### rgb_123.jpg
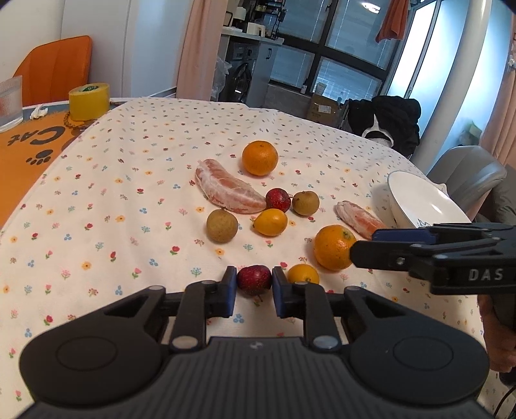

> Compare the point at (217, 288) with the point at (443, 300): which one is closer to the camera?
point at (217, 288)
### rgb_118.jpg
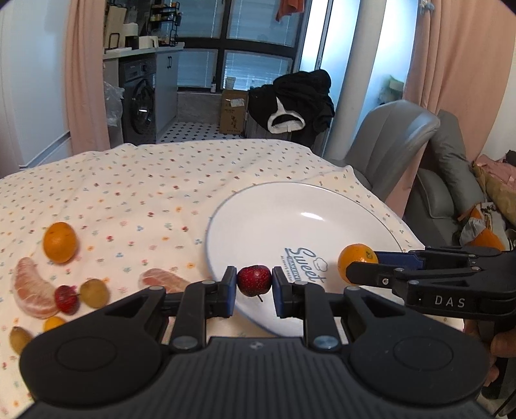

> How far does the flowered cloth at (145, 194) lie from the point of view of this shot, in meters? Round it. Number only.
0.30
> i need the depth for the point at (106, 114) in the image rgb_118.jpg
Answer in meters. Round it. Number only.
1.10
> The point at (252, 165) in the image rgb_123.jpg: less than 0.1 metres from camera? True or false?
False.
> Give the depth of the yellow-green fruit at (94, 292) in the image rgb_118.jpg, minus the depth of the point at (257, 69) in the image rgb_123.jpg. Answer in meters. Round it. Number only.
-1.78
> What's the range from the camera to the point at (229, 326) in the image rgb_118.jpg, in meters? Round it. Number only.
0.18
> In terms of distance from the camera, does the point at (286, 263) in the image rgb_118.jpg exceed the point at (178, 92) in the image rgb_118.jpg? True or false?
False.
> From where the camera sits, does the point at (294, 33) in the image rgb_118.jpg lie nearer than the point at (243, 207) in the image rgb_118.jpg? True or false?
False.
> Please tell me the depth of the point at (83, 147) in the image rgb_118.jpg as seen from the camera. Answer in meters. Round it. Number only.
0.91
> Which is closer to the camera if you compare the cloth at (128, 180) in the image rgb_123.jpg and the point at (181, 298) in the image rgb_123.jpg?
point at (181, 298) in the image rgb_123.jpg
